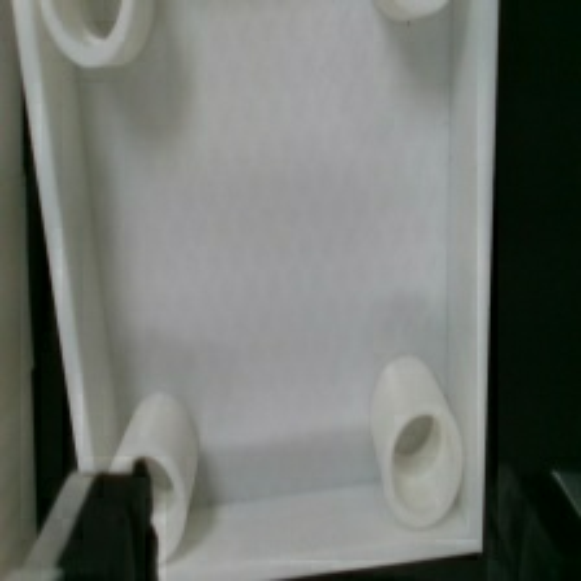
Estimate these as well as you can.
Query: Does the gap between the lens and the point at x=379, y=325 exceed 90 millimeters?
Result: yes
Query: What's the range from the camera to the point at x=226, y=206?
Result: 174 millimeters
Query: distance camera the point at x=50, y=421
Result: 192 millimeters
